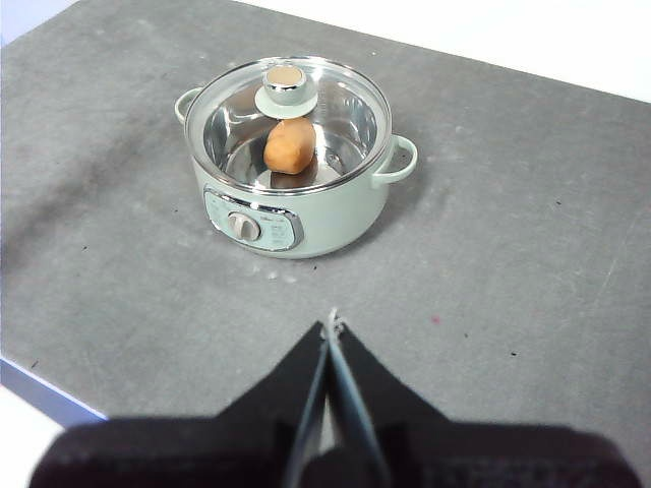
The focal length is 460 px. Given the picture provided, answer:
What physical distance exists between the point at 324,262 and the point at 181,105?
0.272m

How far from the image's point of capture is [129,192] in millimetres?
644

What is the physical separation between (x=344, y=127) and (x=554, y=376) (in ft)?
1.262

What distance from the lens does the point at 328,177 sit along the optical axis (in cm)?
62.3

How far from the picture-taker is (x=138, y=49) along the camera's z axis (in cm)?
84.6

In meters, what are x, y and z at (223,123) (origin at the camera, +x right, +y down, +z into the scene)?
(-0.141, -0.152, 0.586)

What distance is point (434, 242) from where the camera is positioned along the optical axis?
59.3 centimetres

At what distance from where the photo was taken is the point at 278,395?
86 mm

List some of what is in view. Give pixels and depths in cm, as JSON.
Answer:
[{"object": "potato", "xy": [288, 144], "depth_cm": 56.0}]

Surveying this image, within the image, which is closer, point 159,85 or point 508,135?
point 508,135

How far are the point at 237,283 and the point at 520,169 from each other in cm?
43.0

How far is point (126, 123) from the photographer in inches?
28.66

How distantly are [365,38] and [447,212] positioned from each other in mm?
437

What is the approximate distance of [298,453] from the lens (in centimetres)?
8.1

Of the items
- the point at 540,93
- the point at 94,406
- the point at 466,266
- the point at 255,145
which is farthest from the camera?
the point at 540,93

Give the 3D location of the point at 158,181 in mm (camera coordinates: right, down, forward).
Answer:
(-250, -87, 656)

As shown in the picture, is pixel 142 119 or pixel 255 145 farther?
pixel 142 119

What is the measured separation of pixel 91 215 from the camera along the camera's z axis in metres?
0.621
